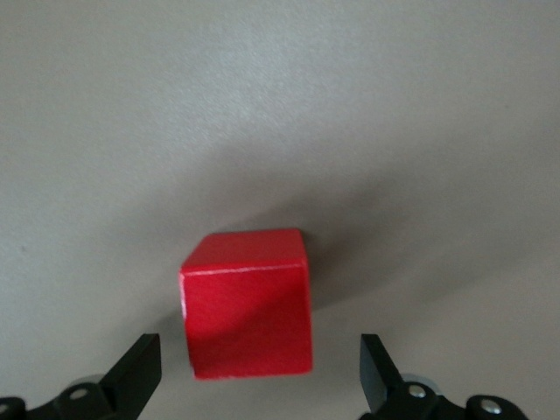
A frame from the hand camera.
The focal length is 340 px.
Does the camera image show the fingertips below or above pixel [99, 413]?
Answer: The fingertips appear above pixel [99, 413] in the camera image.
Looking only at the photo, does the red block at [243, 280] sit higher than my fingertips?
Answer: Yes.
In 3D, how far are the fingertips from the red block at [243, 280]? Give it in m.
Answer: Straight-line range from the fingertips to the red block at [243, 280]: 0.055 m.
